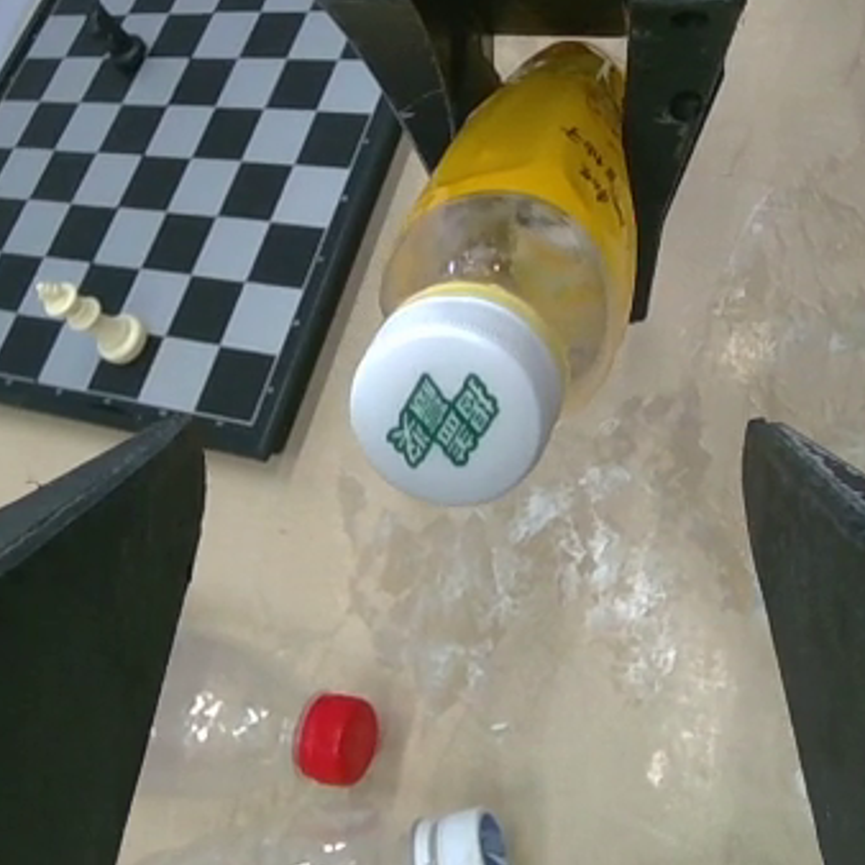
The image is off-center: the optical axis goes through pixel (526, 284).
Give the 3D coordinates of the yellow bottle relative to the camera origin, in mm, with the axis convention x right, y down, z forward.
[-3, 2, 149]

